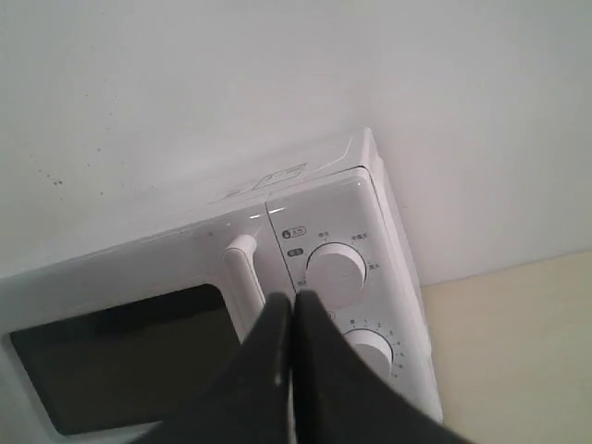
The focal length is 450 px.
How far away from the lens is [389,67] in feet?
1.926

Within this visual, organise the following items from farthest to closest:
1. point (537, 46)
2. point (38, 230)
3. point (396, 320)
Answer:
1. point (38, 230)
2. point (537, 46)
3. point (396, 320)

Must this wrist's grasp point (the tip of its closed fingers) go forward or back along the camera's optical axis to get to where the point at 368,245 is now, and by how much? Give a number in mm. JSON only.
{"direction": "forward", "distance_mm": 224}

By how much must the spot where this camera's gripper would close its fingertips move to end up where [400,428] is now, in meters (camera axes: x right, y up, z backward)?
(0.013, 0.004, 0.059)

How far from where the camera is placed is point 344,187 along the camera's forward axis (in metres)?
0.339

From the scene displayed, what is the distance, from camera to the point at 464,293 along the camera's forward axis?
2.084 feet

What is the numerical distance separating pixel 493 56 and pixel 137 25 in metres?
0.466

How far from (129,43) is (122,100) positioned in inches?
3.20

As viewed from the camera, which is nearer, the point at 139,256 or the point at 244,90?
the point at 139,256

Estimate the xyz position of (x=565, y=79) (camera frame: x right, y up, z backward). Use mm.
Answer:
(328, 149, -556)

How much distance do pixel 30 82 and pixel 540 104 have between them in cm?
70.8

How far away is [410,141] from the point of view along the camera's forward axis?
0.614 m

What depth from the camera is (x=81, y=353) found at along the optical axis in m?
0.415

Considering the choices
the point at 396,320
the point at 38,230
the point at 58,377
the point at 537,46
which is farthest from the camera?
the point at 38,230

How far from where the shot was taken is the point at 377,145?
2.037ft

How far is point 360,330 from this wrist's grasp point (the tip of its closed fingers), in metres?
0.259

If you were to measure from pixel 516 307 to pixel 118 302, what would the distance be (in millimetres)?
459

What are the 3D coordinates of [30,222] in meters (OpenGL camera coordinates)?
(-0.439, -0.033, -0.764)

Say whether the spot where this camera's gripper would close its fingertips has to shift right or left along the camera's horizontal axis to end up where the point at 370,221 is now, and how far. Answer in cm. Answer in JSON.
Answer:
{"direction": "right", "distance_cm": 5.5}

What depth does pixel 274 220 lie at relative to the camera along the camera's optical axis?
35.4 cm

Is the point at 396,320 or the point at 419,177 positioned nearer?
the point at 396,320

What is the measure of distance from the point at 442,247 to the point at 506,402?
0.259m

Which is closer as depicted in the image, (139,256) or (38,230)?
(139,256)

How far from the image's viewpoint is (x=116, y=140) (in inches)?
27.08

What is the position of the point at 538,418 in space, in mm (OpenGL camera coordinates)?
(211, -186, -397)

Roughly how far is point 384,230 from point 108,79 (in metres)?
0.499

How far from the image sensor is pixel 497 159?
1.970ft
